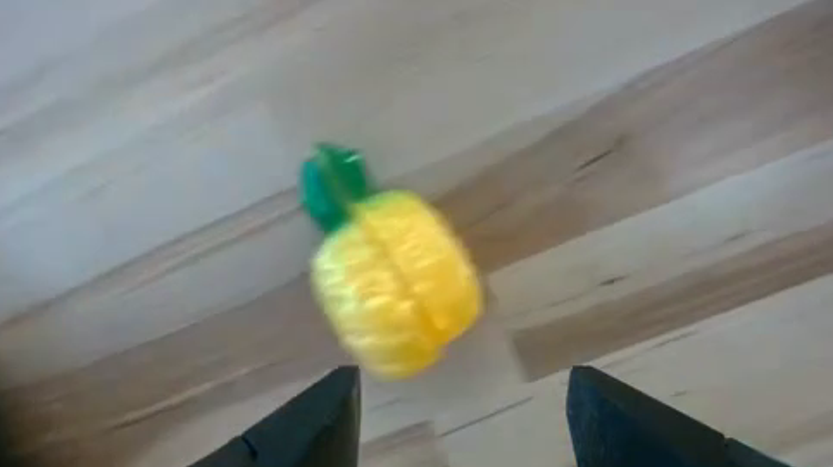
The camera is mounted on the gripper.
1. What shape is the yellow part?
A rounded, blocky oval
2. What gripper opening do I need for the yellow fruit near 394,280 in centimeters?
5 centimeters
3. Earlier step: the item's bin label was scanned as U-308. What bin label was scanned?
The scanned bin label was U-308.
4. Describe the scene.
A shiny yellow object with a green top, resembling a toy pineapple, lies on a wood-grain surface. Two dark gripper fingers reach in from the bottom edge, and the image is a little blurry.
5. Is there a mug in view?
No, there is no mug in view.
